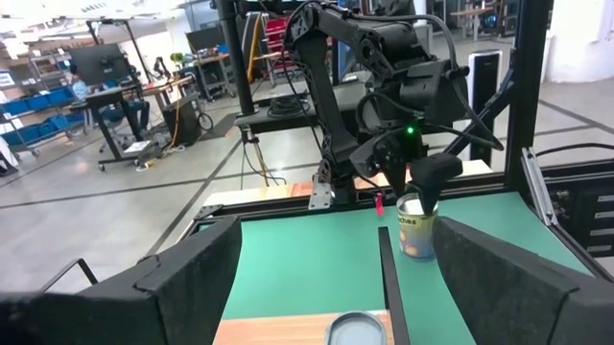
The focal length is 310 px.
Query: camera distance: the point at x=299, y=124 less than the point at x=498, y=198? Answer yes or no.
Result: no
Query: Find the depth of the point at x=304, y=266. In centimetres, please. A rough figure will do.
Result: 58 centimeters
Query: Give the depth of the point at x=561, y=99 relative to the camera. In centimetres, please. A rough figure will do.
Result: 350 centimeters
Query: Which one is more distant from the lens: the point at x=177, y=274 or the point at x=569, y=87?
Result: the point at x=569, y=87
Query: Straight-line distance, the point at x=561, y=99 to the point at x=498, y=198, in centimetres? A rough figure will do.
Result: 389 centimeters
